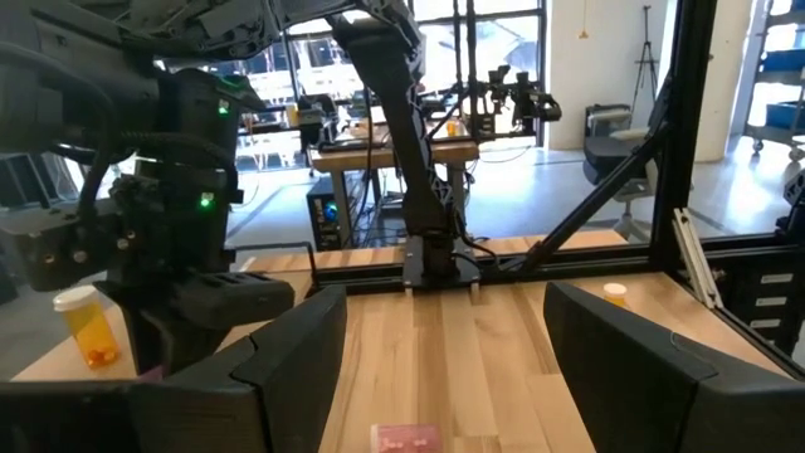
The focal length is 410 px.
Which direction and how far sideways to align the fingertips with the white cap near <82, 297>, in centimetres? left by 25.3
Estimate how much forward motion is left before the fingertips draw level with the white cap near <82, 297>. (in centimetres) 16.8
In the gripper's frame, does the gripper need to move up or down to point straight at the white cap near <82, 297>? down
